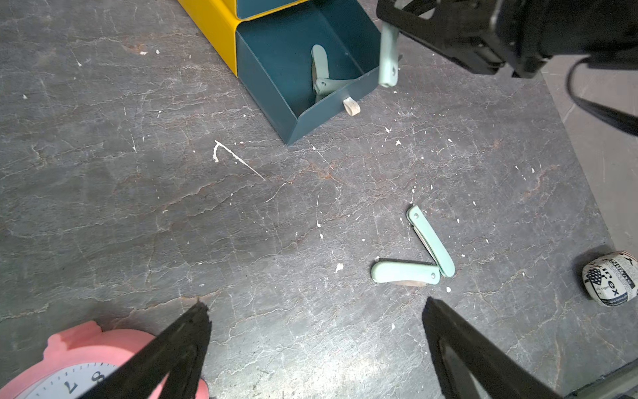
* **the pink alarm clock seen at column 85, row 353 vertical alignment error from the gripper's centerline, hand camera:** 69 mm down.
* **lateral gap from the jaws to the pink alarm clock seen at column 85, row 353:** 154 mm left.
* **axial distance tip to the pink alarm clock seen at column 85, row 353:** 24 mm.
